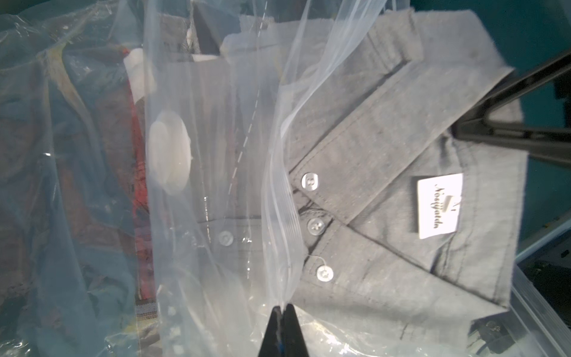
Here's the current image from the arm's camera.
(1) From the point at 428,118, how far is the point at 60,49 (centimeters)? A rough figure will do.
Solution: About 32 centimeters.
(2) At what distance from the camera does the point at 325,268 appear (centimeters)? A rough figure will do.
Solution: Approximately 15 centimeters.
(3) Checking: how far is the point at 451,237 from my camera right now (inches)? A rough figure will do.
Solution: The point at 451,237 sits about 6 inches away.
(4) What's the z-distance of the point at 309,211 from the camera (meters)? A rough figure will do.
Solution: 0.15 meters.
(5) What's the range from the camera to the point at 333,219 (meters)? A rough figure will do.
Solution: Maybe 0.15 meters.
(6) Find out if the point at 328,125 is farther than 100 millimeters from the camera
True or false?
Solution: true
